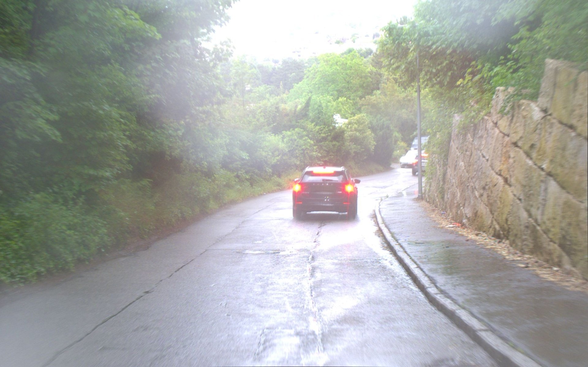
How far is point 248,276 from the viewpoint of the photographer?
47.3ft

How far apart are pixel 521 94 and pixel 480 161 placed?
186 inches

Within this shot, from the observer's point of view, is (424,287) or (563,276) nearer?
(563,276)

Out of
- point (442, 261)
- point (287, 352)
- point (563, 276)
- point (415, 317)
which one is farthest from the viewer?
point (442, 261)

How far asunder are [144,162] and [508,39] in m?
8.69

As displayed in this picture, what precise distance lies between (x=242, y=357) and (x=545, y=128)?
302 inches

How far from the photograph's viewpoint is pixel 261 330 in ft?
32.7

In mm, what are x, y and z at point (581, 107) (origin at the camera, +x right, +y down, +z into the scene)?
(3563, -889, 12926)

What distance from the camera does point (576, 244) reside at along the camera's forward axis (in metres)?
12.4

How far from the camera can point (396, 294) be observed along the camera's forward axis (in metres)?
12.6

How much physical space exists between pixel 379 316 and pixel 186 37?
56.6ft

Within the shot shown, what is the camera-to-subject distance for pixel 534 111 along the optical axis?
51.8ft

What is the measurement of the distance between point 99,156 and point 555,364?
1144cm

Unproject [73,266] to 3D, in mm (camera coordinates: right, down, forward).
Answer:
(-3001, 1186, 14416)

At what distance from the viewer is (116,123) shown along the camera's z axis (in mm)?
17749

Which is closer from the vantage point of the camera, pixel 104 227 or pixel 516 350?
pixel 516 350

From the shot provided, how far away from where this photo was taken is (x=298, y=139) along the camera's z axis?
5689cm

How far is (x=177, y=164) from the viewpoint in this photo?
27.7 meters

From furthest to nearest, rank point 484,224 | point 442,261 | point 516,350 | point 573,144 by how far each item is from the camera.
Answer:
1. point 484,224
2. point 442,261
3. point 573,144
4. point 516,350

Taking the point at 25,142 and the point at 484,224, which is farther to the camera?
the point at 484,224

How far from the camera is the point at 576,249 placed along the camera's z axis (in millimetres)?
12435

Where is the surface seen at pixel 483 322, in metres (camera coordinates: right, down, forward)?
(1.74, 1.29, 9.56)

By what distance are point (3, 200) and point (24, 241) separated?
1.37m
